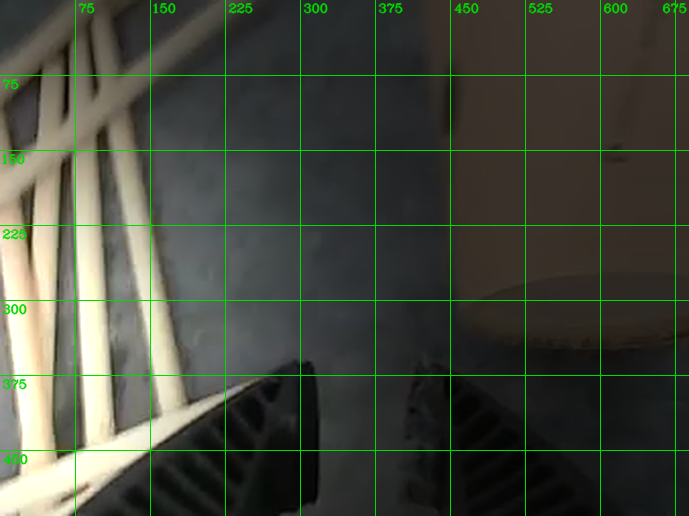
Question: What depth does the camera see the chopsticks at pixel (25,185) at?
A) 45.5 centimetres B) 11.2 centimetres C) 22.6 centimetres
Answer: C)

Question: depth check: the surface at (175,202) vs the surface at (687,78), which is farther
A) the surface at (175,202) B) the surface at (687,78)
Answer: A)

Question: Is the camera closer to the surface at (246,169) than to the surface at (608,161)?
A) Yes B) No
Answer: B)

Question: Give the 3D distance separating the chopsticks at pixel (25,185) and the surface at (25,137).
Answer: 1.6 centimetres

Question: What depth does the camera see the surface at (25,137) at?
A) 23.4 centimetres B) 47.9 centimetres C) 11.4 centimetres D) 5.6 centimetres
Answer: A)

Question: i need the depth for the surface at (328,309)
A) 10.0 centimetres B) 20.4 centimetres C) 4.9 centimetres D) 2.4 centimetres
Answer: B)

